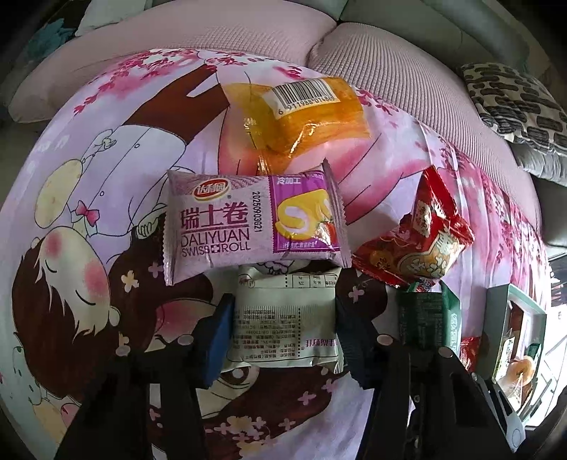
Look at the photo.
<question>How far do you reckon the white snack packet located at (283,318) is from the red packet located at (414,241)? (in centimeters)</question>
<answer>Roughly 8.3 cm</answer>
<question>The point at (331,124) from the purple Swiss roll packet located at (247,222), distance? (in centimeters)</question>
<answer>Roughly 8.7 cm</answer>
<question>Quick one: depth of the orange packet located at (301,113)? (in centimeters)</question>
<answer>Roughly 11.0 cm</answer>
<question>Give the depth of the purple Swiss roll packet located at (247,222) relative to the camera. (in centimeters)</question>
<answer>Roughly 9.7 cm</answer>
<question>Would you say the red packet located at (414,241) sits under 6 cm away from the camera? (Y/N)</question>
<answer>N</answer>
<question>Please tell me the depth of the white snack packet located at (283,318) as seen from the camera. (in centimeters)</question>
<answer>Roughly 10.3 cm</answer>
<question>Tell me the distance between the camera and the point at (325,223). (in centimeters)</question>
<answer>Roughly 10.9 cm</answer>
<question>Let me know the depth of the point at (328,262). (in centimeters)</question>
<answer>Roughly 12.5 cm</answer>
